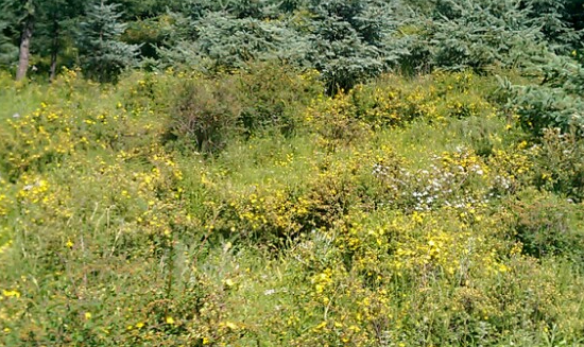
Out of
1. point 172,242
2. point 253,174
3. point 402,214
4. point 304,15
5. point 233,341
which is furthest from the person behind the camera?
point 304,15

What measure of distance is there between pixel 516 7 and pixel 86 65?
9761mm

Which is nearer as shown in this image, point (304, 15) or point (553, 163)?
point (553, 163)

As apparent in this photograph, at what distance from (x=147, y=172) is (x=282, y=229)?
6.76 feet

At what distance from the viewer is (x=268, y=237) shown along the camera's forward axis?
21.7 feet

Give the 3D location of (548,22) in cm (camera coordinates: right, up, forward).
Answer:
(595, 348, 1472)

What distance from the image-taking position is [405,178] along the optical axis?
24.0 ft

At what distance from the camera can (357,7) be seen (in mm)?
12372

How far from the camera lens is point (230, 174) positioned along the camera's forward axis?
8.59m

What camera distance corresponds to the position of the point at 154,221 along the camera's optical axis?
569 cm

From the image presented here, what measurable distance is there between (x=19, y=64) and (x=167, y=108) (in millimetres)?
4779

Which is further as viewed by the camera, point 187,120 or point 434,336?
point 187,120

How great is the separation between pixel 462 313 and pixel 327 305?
1087 mm

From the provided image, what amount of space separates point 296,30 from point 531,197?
8.25 m

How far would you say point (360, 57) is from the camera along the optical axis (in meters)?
12.0

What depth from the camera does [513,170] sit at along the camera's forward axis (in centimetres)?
759

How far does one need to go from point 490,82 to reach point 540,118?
10.5 ft

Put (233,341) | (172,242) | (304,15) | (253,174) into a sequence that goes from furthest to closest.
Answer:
(304,15) > (253,174) > (172,242) > (233,341)

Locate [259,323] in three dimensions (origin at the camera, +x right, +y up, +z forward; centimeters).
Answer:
(-26, -118, 483)

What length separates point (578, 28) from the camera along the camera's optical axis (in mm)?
16183

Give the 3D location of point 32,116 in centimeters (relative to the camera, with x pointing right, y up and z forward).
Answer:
(-376, 82, 905)

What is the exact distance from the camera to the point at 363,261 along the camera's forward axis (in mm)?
5673

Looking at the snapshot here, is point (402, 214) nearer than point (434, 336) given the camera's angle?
No
